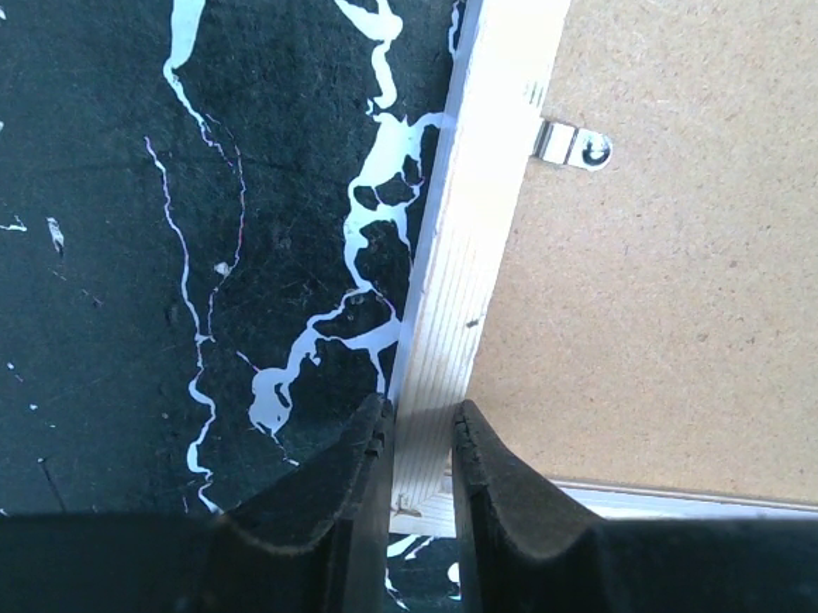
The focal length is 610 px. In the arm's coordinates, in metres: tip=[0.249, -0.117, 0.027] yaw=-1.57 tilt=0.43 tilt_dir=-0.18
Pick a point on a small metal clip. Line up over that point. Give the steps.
Small metal clip: at (568, 145)
Spot straight below the gripper: (421, 406)
Error right in the picture ≈ 0.033 m
Error up in the picture ≈ 0.061 m
Picture right, in the arm's axes = (cos(yaw), sin(yaw)) = (cos(-1.57), sin(-1.57)) = (0.001, -1.000)
Picture up, in the arm's axes = (-sin(yaw), cos(yaw)) = (1.000, 0.001)
Move = error right × picture right + error up × picture up = 0.033 × (0.001, -1.000) + 0.061 × (1.000, 0.001) = (0.061, -0.033) m
New position = tip + move = (0.249, -0.117) + (0.061, -0.033) = (0.310, -0.150) m
Distance to move = √(0.061² + (-0.033)²) = 0.069 m
Lined up already (within 0.02 m)? 0.069 ≥ 0.02, so no
